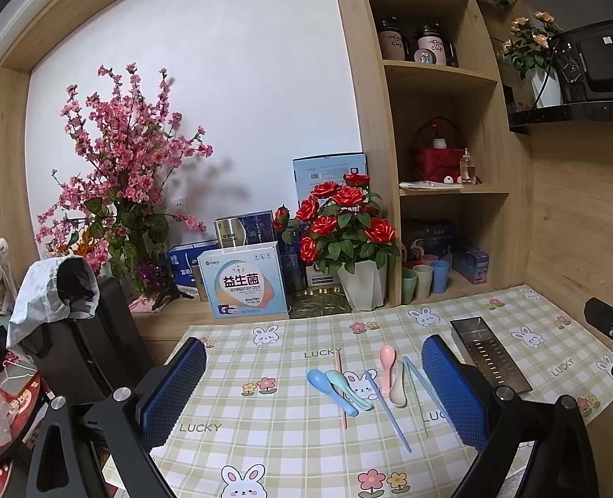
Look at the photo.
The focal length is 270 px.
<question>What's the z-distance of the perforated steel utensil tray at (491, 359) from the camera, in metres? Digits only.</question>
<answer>0.465</answer>
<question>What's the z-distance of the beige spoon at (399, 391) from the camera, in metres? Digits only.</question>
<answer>0.449</answer>
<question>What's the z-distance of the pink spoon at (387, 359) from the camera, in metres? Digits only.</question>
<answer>0.543</answer>
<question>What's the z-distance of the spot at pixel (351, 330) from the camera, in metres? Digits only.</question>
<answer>0.696</answer>
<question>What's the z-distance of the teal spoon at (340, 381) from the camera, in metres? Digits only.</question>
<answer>0.505</answer>
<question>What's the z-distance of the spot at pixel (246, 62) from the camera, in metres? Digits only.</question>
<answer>0.909</answer>
